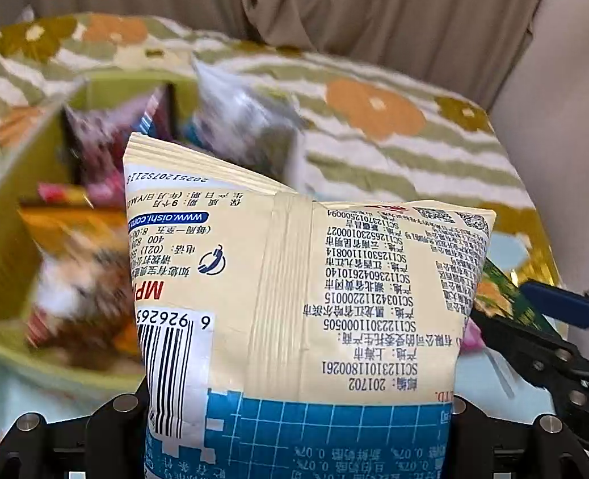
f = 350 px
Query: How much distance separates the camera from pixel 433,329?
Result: about 0.071 meters
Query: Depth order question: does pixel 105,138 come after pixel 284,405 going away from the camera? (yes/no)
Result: yes
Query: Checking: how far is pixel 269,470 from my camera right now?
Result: about 0.060 meters
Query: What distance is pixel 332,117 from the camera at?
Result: about 0.893 meters
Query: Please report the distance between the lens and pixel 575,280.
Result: about 0.757 meters
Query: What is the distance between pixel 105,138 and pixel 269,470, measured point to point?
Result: about 0.340 meters
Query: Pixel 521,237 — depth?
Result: about 0.736 meters
